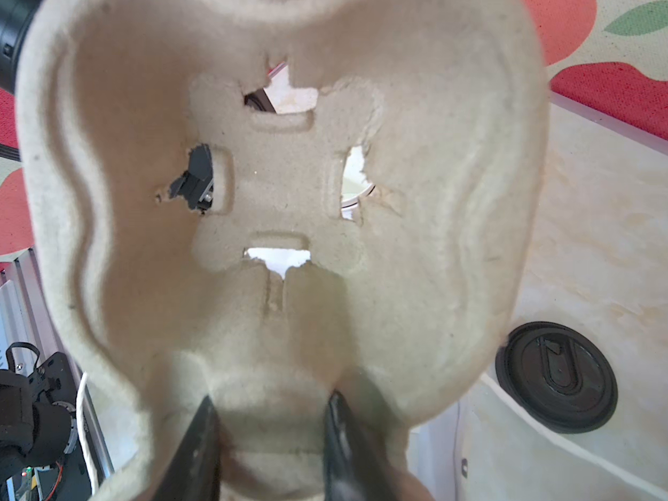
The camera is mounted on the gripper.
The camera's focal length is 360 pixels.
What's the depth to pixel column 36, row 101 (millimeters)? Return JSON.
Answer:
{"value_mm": 56}
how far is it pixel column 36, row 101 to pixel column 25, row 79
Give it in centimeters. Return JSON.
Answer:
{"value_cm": 0.4}
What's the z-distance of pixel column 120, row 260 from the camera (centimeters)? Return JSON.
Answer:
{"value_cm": 7.6}
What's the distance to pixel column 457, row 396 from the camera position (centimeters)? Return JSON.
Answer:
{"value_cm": 9.2}
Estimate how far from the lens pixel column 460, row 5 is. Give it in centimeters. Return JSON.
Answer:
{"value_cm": 6.5}
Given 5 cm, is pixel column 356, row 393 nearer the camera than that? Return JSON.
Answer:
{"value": false}
